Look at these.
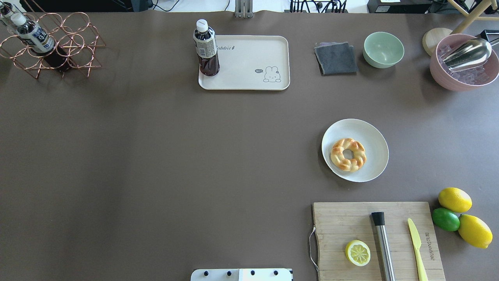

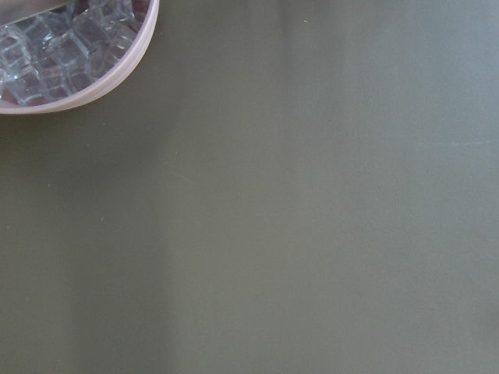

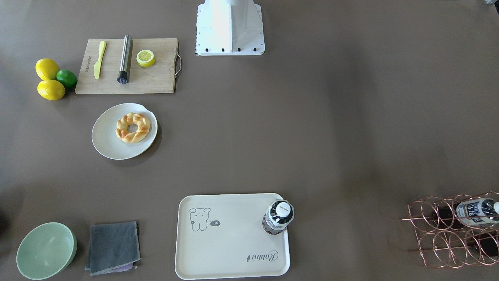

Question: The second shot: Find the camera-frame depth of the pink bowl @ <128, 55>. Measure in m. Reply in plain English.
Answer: The depth is 0.240 metres.

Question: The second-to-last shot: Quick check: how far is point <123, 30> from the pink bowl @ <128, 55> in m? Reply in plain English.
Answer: Roughly 0.045 metres in a straight line.

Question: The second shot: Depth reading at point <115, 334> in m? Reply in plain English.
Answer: The camera is 0.336 metres from point <115, 334>.

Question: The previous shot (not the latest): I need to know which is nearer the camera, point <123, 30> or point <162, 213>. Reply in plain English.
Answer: Point <123, 30> is nearer.

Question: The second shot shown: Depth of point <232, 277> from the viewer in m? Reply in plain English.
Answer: 0.340 metres.

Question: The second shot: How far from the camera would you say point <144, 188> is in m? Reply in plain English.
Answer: Depth: 0.335 metres.

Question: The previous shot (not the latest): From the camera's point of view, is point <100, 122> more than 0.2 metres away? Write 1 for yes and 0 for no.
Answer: 1

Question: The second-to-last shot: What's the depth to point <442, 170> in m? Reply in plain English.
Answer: The depth is 0.347 metres.

